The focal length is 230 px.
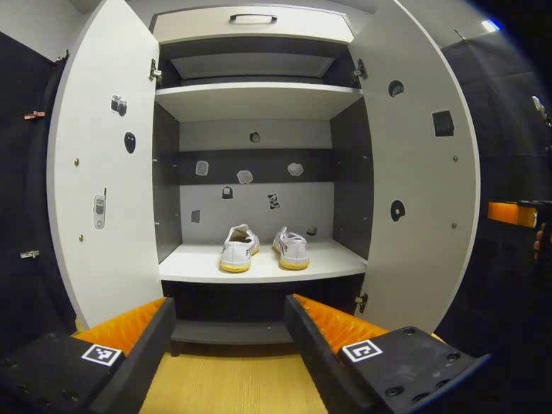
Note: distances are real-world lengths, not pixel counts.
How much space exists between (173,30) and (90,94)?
35.4 cm

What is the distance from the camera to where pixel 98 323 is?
189 mm

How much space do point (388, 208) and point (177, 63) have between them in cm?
66.7

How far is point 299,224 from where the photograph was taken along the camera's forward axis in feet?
2.347

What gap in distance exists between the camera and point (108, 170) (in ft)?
0.789

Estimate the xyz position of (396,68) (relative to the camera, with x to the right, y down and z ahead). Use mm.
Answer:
(228, -254, 278)

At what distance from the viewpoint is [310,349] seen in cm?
9.5

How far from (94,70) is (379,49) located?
1.579 feet

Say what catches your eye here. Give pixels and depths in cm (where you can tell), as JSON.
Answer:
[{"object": "shoe cabinet", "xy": [258, 148], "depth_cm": 66.6}, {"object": "slim dark bar handle", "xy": [253, 16]}, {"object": "light wood-grain floor", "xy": [234, 397]}]

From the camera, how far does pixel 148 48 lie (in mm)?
298

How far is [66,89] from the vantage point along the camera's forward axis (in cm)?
12.8

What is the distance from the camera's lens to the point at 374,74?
35.3 cm

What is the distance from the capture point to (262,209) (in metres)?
0.691

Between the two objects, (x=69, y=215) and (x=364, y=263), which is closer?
(x=69, y=215)

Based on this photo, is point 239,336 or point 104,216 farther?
point 239,336

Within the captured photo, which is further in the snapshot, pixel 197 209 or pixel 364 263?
pixel 197 209

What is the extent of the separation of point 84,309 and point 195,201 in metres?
0.512

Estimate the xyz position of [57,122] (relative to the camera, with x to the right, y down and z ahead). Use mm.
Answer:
(-212, -95, 131)
